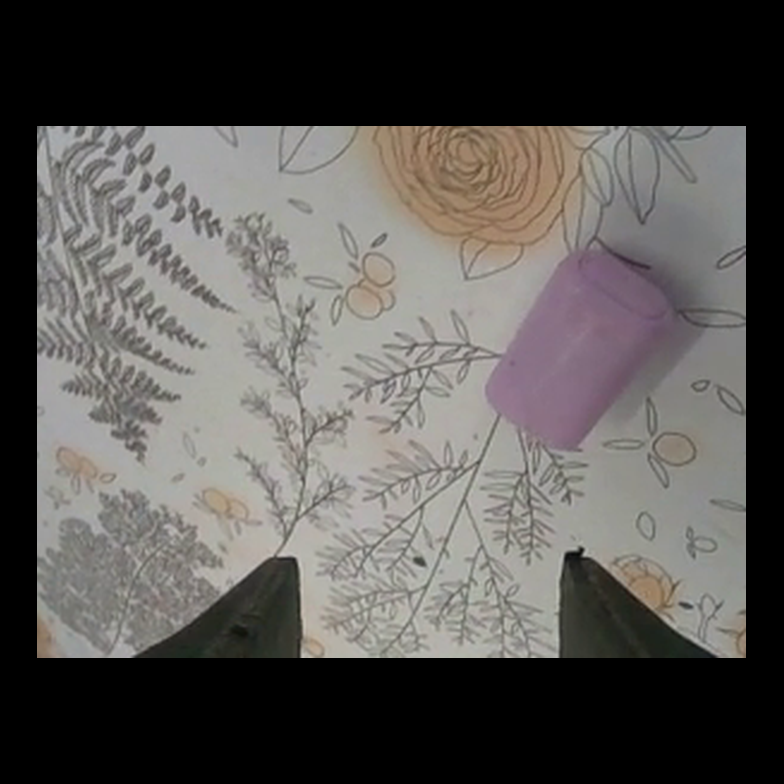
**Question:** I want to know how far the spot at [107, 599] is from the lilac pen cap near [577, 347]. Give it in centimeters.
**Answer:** about 25.6 centimeters

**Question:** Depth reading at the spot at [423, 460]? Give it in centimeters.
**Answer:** about 24.0 centimeters

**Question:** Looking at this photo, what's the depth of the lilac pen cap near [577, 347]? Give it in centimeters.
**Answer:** about 18.1 centimeters

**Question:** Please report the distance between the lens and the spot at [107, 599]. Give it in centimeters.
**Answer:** about 37.0 centimeters

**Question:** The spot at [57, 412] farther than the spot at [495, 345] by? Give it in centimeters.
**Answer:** about 9.6 centimeters

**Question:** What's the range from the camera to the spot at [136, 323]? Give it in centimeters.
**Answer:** about 25.9 centimeters

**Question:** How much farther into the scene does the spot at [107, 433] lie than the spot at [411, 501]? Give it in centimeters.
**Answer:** about 4.7 centimeters

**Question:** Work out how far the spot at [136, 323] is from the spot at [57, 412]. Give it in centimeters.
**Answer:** about 6.3 centimeters

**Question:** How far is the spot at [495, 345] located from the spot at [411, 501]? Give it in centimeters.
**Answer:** about 6.1 centimeters

